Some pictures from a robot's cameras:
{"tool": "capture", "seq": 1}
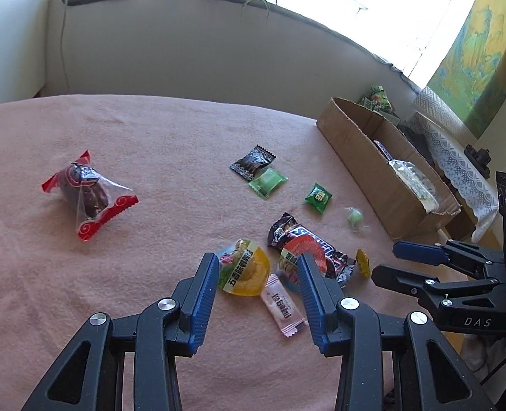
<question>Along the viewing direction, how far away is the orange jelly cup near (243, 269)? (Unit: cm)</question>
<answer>about 16.1cm</answer>
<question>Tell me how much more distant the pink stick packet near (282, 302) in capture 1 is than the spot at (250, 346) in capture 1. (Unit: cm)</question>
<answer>about 2.4cm</answer>
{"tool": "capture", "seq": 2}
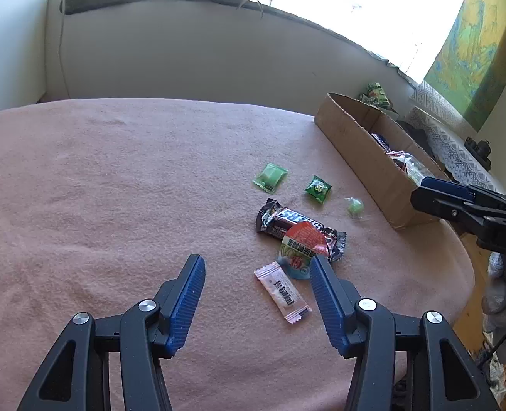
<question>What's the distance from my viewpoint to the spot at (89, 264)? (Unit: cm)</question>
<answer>about 13.5cm</answer>
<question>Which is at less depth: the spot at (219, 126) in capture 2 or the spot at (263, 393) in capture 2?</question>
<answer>the spot at (263, 393) in capture 2</answer>
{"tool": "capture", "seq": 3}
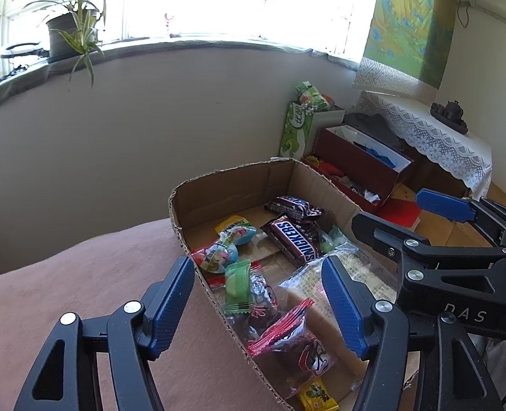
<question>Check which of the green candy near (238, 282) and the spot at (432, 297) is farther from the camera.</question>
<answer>the green candy near (238, 282)</answer>
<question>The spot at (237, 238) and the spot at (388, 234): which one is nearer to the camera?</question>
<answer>the spot at (388, 234)</answer>
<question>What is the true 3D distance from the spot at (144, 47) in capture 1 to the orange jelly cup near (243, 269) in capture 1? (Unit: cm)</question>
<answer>about 66.4cm</answer>
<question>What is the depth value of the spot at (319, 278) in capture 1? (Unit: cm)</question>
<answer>about 9.4cm</answer>
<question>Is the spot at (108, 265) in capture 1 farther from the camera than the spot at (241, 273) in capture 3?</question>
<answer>no</answer>
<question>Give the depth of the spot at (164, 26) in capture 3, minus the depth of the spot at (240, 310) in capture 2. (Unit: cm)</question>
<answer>77.2cm</answer>
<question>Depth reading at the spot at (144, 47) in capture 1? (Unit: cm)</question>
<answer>about 50.4cm</answer>
